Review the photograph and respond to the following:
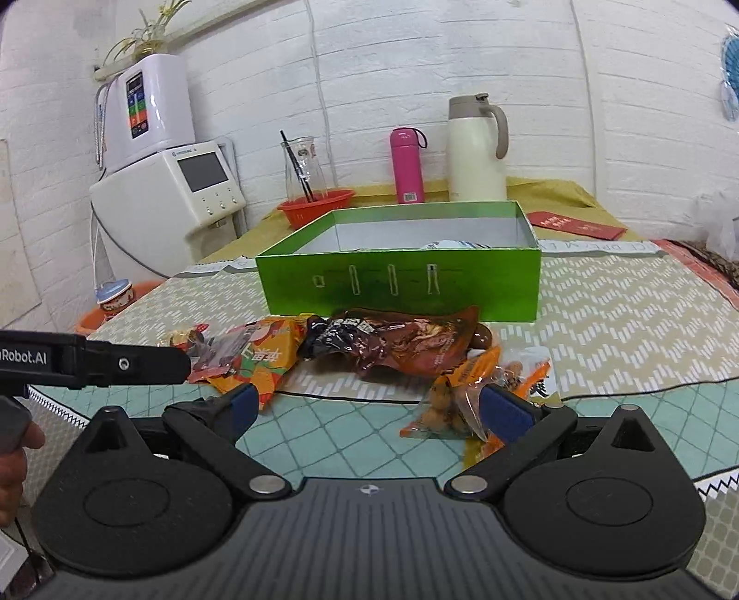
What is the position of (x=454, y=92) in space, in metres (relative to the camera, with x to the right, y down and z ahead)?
(0.196, -0.495, 0.693)

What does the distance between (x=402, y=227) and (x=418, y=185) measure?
0.998 ft

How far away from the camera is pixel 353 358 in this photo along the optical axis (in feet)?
0.875

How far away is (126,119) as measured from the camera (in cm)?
66.3

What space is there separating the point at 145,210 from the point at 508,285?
886 millimetres

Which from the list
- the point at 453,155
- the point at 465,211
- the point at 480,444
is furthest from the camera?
the point at 453,155

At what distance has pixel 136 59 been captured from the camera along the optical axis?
60.5 centimetres

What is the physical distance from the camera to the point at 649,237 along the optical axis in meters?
0.700

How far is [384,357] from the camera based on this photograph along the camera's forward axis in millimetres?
251

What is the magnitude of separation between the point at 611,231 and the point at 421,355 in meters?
0.476

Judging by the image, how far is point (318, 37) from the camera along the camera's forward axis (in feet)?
2.261

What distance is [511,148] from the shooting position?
0.722 metres

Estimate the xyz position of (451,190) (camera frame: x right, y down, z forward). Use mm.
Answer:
(179, -244, 725)

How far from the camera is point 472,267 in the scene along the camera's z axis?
0.923 ft

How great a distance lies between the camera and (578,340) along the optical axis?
251 mm

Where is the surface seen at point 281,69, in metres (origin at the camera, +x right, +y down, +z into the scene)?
(-0.239, -0.618, 0.746)

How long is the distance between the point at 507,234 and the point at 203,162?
772 millimetres

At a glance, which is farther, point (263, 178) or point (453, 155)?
point (263, 178)

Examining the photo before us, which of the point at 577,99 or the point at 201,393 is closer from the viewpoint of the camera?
the point at 201,393

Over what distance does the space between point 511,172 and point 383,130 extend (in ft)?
1.075

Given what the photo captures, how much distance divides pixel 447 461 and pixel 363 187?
776 millimetres

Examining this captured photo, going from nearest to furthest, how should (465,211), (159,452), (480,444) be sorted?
(159,452)
(480,444)
(465,211)

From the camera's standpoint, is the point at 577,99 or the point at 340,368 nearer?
the point at 340,368
